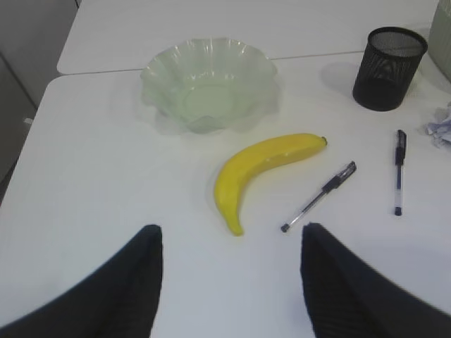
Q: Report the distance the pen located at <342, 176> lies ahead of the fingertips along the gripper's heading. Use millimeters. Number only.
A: 334
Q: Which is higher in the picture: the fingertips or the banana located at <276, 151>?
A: the banana located at <276, 151>
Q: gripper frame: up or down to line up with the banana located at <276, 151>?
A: down
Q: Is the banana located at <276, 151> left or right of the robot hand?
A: right
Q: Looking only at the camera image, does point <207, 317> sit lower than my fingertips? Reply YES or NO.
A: YES
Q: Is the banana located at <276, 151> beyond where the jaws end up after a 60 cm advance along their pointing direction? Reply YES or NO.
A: NO
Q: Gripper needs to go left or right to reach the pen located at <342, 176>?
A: right
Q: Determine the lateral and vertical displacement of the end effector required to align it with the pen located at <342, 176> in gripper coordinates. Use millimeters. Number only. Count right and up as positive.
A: [154, -122]
